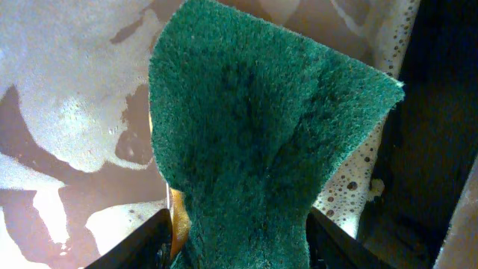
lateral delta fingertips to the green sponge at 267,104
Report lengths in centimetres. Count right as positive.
1.2
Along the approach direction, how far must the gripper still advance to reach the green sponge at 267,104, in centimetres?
2.3
